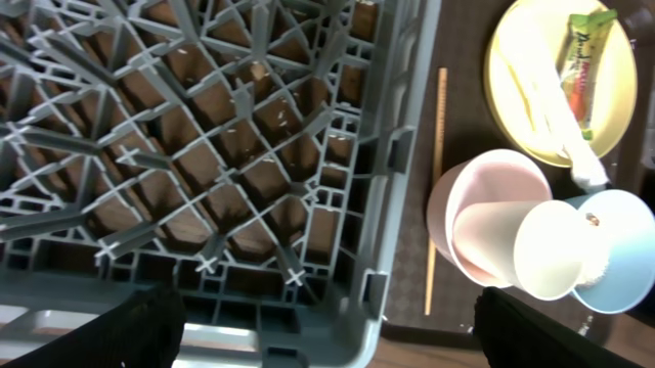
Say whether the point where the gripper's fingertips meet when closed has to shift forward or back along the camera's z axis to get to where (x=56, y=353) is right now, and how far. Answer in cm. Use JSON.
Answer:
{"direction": "back", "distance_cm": 3.8}

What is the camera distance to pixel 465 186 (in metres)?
0.33

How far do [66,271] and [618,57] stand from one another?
56.2 centimetres

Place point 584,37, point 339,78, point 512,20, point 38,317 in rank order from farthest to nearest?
point 584,37 → point 512,20 → point 339,78 → point 38,317

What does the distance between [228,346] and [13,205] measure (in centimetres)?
18.3

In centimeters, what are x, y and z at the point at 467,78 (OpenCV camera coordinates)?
(13.7, -10.7, 33.2)

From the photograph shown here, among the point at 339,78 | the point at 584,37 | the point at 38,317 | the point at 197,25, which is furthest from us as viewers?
the point at 584,37

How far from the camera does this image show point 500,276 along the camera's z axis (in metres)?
0.27

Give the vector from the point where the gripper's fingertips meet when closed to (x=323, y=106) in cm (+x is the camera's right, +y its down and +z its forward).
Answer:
(-0.3, -8.2, 11.4)

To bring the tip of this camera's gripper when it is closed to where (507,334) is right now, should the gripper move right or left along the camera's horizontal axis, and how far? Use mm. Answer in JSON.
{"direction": "right", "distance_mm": 44}

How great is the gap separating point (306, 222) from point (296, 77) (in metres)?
0.13

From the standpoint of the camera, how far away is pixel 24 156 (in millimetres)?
233

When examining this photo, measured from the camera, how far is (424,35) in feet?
0.71

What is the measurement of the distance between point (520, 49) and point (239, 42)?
0.877 feet

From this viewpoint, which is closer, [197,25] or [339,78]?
[197,25]

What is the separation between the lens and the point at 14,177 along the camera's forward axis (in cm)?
24.3

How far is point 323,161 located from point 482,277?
0.552ft

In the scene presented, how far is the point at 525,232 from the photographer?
0.785ft

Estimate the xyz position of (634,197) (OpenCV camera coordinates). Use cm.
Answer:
(29.6, 1.3, 32.1)

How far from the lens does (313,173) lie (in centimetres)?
29.5

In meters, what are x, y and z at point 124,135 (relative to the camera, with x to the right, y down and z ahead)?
(-0.161, -0.038, 0.258)

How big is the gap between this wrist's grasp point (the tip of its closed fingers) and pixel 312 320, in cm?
18.0

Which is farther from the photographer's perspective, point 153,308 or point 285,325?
point 285,325

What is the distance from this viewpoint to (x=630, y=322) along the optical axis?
1.253 ft

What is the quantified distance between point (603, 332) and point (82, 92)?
554 mm

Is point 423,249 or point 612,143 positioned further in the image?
point 612,143

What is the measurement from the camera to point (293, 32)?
276mm
